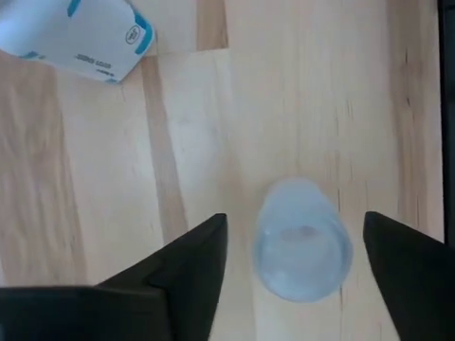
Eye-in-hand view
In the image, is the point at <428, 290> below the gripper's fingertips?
Yes.
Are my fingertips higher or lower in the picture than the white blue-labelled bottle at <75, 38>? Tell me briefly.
In the picture, the fingertips appear lower than the white blue-labelled bottle at <75, 38>.
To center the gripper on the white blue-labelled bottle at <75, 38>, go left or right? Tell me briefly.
Going by the photo, left.
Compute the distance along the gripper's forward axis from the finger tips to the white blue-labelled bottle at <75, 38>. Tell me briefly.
0.6 inches more.
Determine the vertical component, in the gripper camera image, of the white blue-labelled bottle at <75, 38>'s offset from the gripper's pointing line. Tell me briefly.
Go 2.5 inches up.
